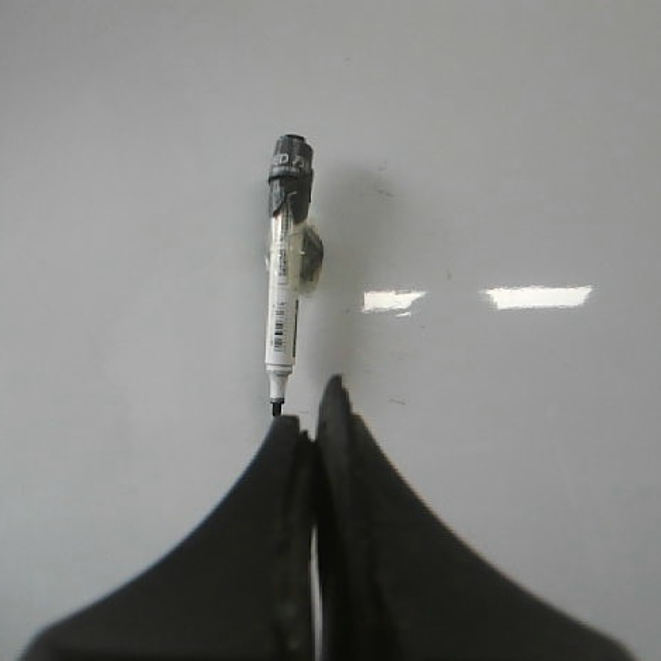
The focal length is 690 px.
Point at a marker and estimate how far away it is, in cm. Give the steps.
Location: (293, 158)
Endpoints: (285, 400), (291, 136)
Apparent size = √((291 - 285)² + (400 - 136)²) = 264 px
True size ≈ 12.8 cm
Depth = focal length · true size / apparent size = 690 · 12.8 / 264 = 33.5 cm
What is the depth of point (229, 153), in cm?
36.4
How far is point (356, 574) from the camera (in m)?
0.079
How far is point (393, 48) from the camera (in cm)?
36.8
